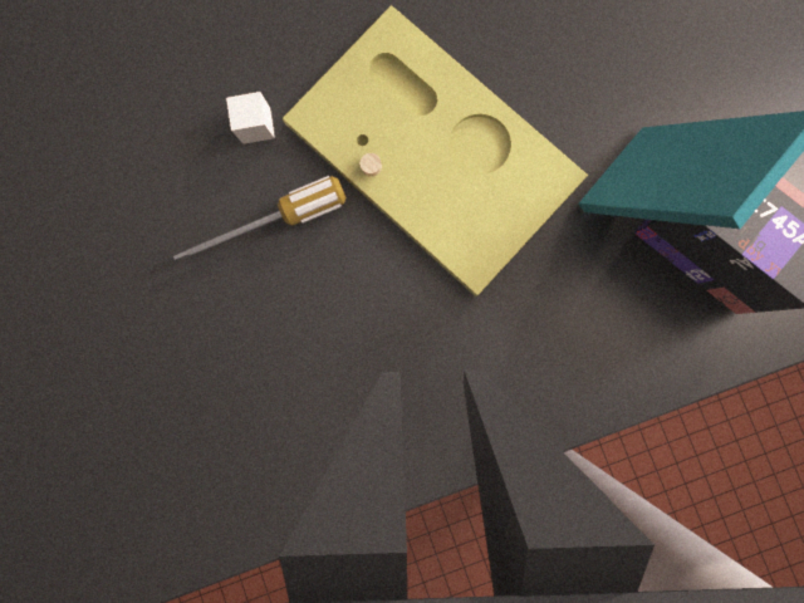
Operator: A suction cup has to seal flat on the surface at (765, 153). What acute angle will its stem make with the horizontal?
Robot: 29°
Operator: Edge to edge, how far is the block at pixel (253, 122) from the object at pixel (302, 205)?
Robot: 4.5 cm
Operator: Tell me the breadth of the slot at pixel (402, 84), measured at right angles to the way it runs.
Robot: 2.3 cm
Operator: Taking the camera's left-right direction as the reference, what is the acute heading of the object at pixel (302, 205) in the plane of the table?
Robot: 23°
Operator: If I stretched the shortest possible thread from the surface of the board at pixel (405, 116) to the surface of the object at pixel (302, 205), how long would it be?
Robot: 0.5 cm
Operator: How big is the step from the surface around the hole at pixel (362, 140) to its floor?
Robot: 0.6 cm
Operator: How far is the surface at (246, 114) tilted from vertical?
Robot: 90°
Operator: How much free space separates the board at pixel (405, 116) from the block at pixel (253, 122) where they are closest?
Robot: 0.9 cm
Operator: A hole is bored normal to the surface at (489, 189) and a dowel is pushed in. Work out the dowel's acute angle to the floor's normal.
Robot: 0°
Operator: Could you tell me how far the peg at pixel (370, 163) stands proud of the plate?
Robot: 0.7 cm
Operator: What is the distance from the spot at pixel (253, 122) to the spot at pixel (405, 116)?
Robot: 10.1 cm
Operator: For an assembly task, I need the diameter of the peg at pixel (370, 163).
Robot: 1.4 cm
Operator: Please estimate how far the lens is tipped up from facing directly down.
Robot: 5°
